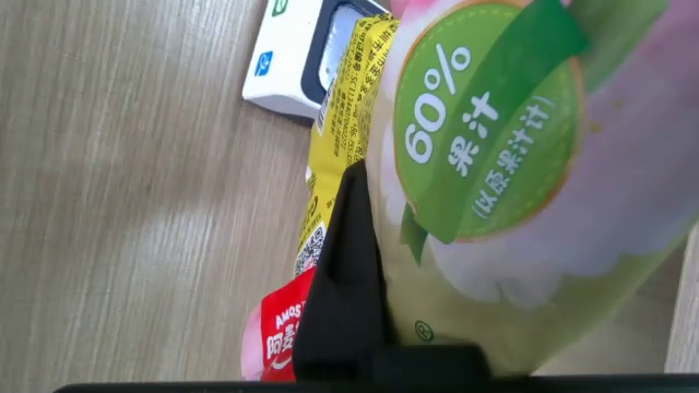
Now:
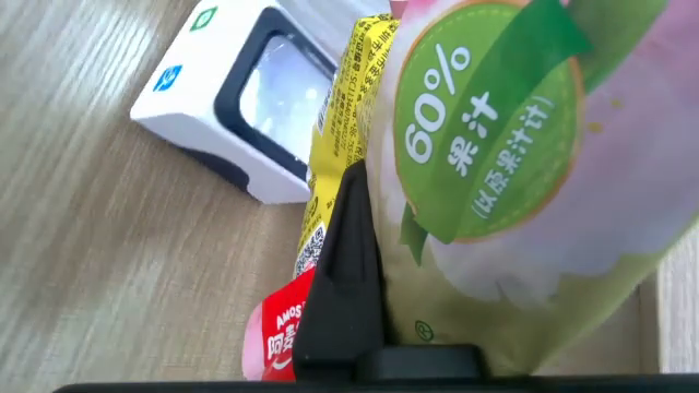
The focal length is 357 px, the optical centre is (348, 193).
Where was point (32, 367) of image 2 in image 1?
[221, 232]
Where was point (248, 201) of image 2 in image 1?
hidden
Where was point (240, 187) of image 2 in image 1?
hidden
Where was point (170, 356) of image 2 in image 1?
[297, 233]
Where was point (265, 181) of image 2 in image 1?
hidden
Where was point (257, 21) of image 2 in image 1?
out of view
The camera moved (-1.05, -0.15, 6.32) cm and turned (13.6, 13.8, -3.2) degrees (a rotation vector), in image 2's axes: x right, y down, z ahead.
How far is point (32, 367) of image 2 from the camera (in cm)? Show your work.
In image 1: (221, 232)
Lens distortion: small
Corrected for the turn = (221, 232) rotated by (-13.6, -13.8, 3.2) degrees = (96, 322)
Disparity in x = 96 - 32 = 64 px
Pixels from centre = 96 - 348 = -252 px
Depth = (focal length * move right - pixels from centre * move ahead) / disparity = (357 * (-1.05) - (-252) * 6.32) / 64 = (-374.85 - (-1592.64)) / 64 = 1217.79 / 64 = 19.0 cm
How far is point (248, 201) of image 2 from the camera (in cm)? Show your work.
In image 1: hidden, so can't triangulate
Depth by eye ≈ 29.6 cm
